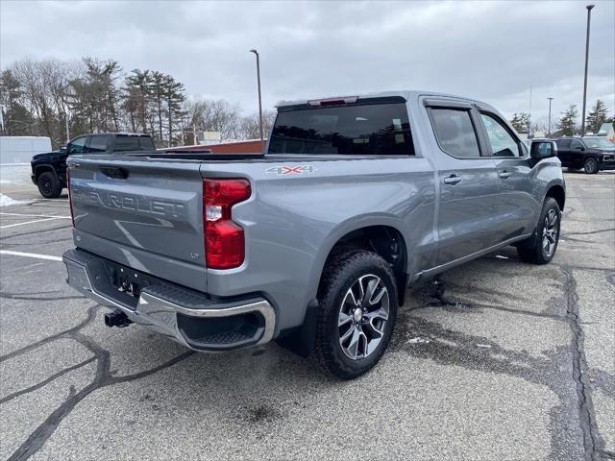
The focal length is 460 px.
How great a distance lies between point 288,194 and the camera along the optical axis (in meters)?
2.48

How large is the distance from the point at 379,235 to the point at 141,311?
1.75 meters

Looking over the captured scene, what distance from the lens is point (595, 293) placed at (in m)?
4.67

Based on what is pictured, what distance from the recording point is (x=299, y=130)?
14.1ft

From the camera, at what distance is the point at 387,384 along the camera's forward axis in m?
3.00

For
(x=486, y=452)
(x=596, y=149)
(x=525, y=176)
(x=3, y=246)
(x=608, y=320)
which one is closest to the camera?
(x=486, y=452)

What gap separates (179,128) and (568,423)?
6222cm

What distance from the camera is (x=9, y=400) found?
2896mm

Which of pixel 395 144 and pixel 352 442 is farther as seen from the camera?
pixel 395 144

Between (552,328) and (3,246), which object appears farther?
(3,246)

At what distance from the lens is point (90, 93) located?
48.4 meters

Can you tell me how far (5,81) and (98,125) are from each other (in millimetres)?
9312

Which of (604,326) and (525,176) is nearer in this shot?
(604,326)

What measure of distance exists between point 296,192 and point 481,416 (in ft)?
5.45

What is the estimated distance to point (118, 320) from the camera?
2.97 meters

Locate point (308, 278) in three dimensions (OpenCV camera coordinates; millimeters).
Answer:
(8, 270, 2609)

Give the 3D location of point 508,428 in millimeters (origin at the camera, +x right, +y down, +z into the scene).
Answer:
(1102, 1086, 2518)

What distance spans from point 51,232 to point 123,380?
21.8ft

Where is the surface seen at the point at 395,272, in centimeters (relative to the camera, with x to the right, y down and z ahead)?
(67, 32, 349)

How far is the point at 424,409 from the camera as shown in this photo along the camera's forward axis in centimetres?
271

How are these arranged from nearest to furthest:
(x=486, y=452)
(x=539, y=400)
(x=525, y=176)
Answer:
(x=486, y=452) → (x=539, y=400) → (x=525, y=176)

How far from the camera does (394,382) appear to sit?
9.91 feet

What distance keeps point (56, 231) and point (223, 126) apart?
61.2 meters
